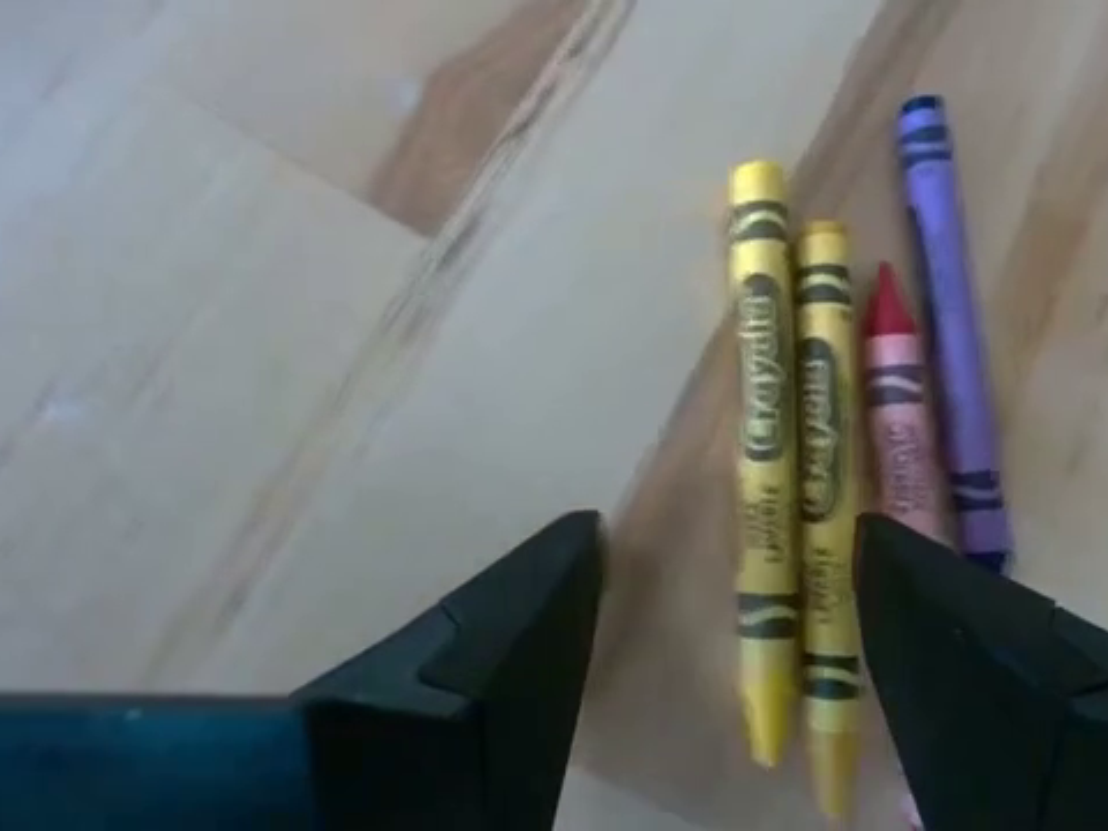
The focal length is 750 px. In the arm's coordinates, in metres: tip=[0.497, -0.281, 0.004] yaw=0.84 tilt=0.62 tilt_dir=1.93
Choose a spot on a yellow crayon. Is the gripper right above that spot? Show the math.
Yellow crayon: at (767, 599)
Spot straight below the gripper: (731, 551)
Error right in the image ~ 0.005 m
Error up in the image ~ -0.007 m
Image right, in the arm's axes = (cos(yaw), sin(yaw)) = (cos(0.84), sin(0.84)) = (0.667, 0.745)
Image up, in the arm's axes = (-sin(yaw), cos(yaw)) = (-0.745, 0.667)
Move = error right * image right + error up * image up = 0.005 * (0.667, 0.745) + (-0.007) * (-0.745, 0.667) = (0.009, -0.001) m
Goal = tip + move = (0.497, -0.281) + (0.009, -0.001) = (0.506, -0.282) m
Length of the move = sqrt(0.009**2 + (-0.001)**2) = 0.009 m
Lined up (within 0.02 m)? 0.009 < 0.02, so yes
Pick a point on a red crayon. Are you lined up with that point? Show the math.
Red crayon: at (901, 423)
Spot straight below the gripper: (731, 551)
Error right in the image ~ 0.028 m
Error up in the image ~ 0.020 m
Image right, in the arm's axes = (cos(yaw), sin(yaw)) = (cos(0.84), sin(0.84)) = (0.667, 0.745)
Image up, in the arm's axes = (-sin(yaw), cos(yaw)) = (-0.745, 0.667)
Move = error right * image right + error up * image up = 0.028 * (0.667, 0.745) + 0.020 * (-0.745, 0.667) = (0.004, 0.034) m
Goal = tip + move = (0.497, -0.281) + (0.004, 0.034) = (0.501, -0.247) m
Length of the move = sqrt(0.004**2 + 0.034**2) = 0.034 m
Lined up (within 0.02 m)? 0.034 >= 0.02, so no
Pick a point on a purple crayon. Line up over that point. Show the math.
Purple crayon: at (926, 160)
Spot straight below the gripper: (731, 551)
Error right in the image ~ 0.036 m
Error up in the image ~ 0.067 m
Image right, in the arm's axes = (cos(yaw), sin(yaw)) = (cos(0.84), sin(0.84)) = (0.667, 0.745)
Image up, in the arm's axes = (-sin(yaw), cos(yaw)) = (-0.745, 0.667)
Move = error right * image right + error up * image up = 0.036 * (0.667, 0.745) + 0.067 * (-0.745, 0.667) = (-0.026, 0.072) m
Goal = tip + move = (0.497, -0.281) + (-0.026, 0.072) = (0.471, -0.209) m
Length of the move = sqrt((-0.026)**2 + 0.072**2) = 0.077 m
Lined up before the move (within 0.02 m)? 0.077 >= 0.02, so no
